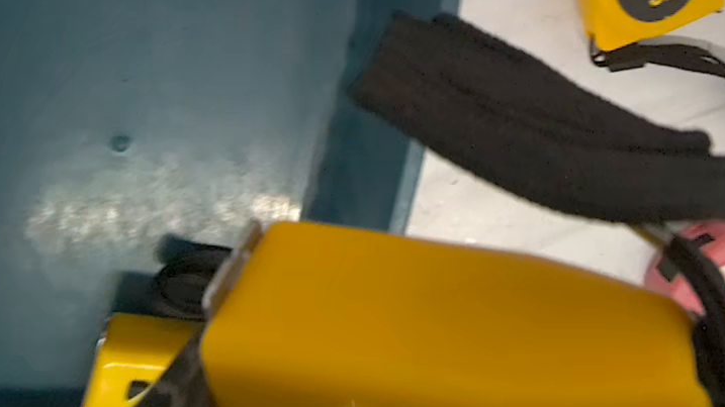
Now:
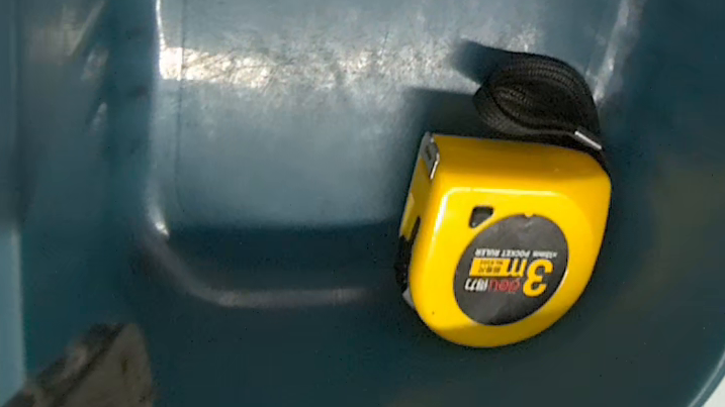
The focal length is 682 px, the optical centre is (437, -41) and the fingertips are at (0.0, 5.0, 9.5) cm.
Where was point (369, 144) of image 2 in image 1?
[64, 319]
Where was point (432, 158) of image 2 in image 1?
[101, 336]
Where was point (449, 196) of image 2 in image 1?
[107, 371]
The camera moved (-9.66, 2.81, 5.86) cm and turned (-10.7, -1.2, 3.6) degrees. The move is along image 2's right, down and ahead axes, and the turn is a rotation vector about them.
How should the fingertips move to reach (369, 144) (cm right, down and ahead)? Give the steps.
Same point in image 1: (64, 319)
Lens distortion: small
Without the rotation = (64, 319) rotated by (10.7, 1.2, -3.6) degrees = (127, 186)
Disparity in x = 127 - 369 = -242 px
Pixels from centre = 127 - 437 = -310 px
Depth = (focal length * move right - pixels from centre * move ahead) / disparity = (682 * (-9.66) - (-310) * 5.86) / (-242) = (-6588.12 - (-1816.6)) / (-242) = -4771.52 / (-242) = 19.7 cm
Right of the camera: about -2.0 cm
Down from the camera: about 5.0 cm
Offset = (right, down, depth) - fingertips = (-2.0, 5.0, 19.7) - (0.0, 5.0, 9.5) = (-2.0, 0.0, 10.2) cm
Between the fingers? no
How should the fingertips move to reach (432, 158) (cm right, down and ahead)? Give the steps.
Same point in image 1: (101, 336)
Lens distortion: small
Without the rotation = (101, 336) rotated by (10.7, 1.2, -3.6) degrees = (163, 199)
Disparity in x = 163 - 432 = -269 px
Pixels from centre = 163 - 437 = -274 px
Depth = (focal length * move right - pixels from centre * move ahead) / disparity = (682 * (-9.66) - (-274) * 5.86) / (-269) = (-6588.12 - (-1605.64)) / (-269) = -4982.48 / (-269) = 18.5 cm
Right of the camera: about -0.2 cm
Down from the camera: about 5.0 cm
Offset = (right, down, depth) - fingertips = (-0.2, 5.0, 18.5) - (0.0, 5.0, 9.5) = (-0.2, 0.0, 9.0) cm
Between the fingers? no
